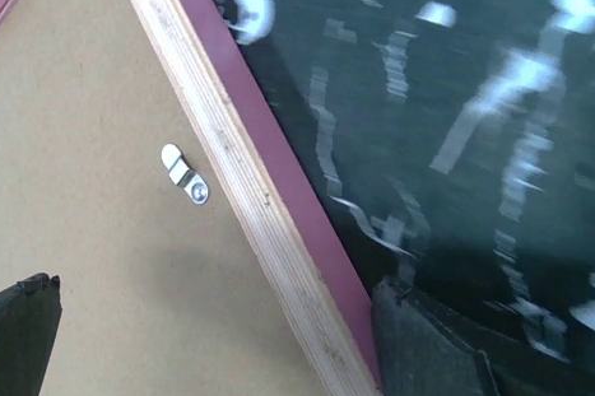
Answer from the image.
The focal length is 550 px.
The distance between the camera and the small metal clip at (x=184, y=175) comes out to 179 mm.
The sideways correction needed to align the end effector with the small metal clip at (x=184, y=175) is 9 mm left.
